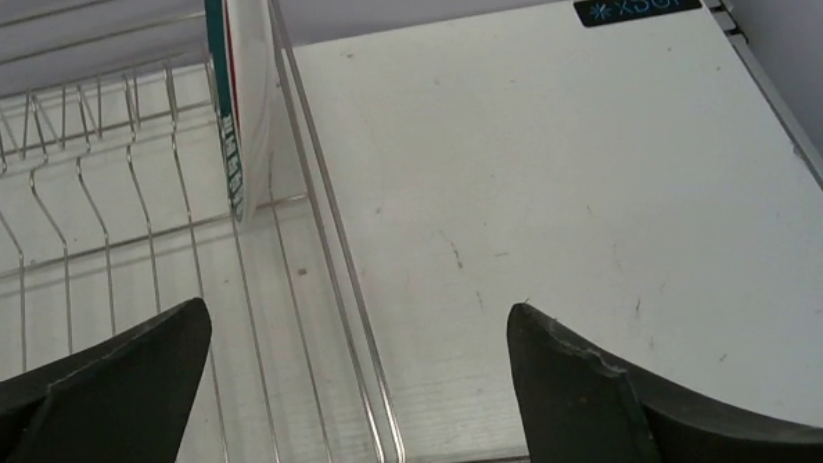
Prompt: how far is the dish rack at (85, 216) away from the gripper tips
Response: 35.5 centimetres.

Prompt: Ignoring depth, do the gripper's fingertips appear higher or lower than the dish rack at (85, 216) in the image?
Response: Lower.

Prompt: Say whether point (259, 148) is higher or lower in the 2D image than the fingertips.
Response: Higher.

